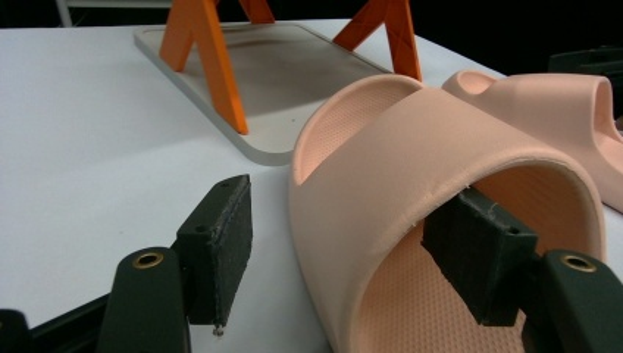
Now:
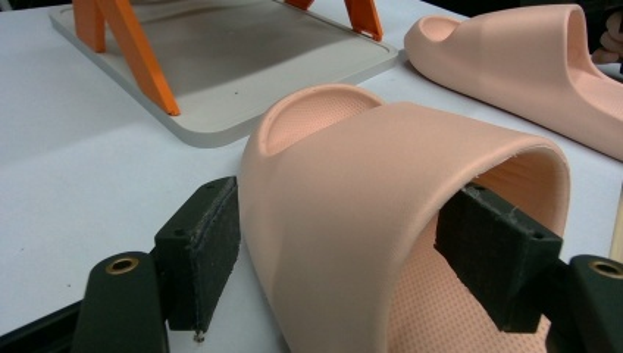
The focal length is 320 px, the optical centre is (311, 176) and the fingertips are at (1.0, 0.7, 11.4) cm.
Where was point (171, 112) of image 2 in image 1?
[241, 131]
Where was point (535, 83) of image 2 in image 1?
[562, 141]
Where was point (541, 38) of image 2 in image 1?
[570, 103]
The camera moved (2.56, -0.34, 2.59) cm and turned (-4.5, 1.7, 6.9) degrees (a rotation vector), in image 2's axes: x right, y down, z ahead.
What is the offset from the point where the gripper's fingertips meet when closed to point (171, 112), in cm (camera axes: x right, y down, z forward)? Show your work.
Same point in image 1: (241, 131)
Lens distortion: small
Corrected for the turn = (241, 131) rotated by (4.5, -1.7, -6.9) degrees = (223, 114)
Parallax in x = 223 − 171 = 52 px
Pixels from centre = 223 − 311 = -88 px
Depth = (focal length × move right − pixels from centre × move ahead) / parallax = (320 × 2.56 − (-88) × 2.59) / 52 = (819.2 − (-227.92)) / 52 = 1047.12 / 52 = 20.1 cm
Right of the camera = (x − centre x) × depth / focal length = (171 − 311) × 20.1 / 320 = -8.8 cm
Down from the camera = (y − centre y) × depth / focal length = (112 − 176) × 20.1 / 320 = -4.0 cm
Offset = (right, down, depth) − fingertips = (-8.8, -4.0, 20.1) − (1.0, 0.7, 11.4) = (-9.8, -4.7, 8.7) cm
Between the fingers? no
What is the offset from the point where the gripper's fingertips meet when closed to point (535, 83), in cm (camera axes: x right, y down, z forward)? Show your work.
Same point in image 1: (562, 141)
Lens distortion: small
Corrected for the turn = (562, 141) rotated by (4.5, -1.7, -6.9) degrees = (543, 87)
Parallax in x = 543 − 535 = 8 px, too small to triangulate
Estimated depth ≈ 25.1 cm
Right of the camera ≈ 17.8 cm
Down from the camera ≈ -7.4 cm
Offset = (right, down, depth) − fingertips = (17.8, -7.4, 25.1) − (1.0, 0.7, 11.4) = (16.8, -8.1, 13.7) cm
Between the fingers? no
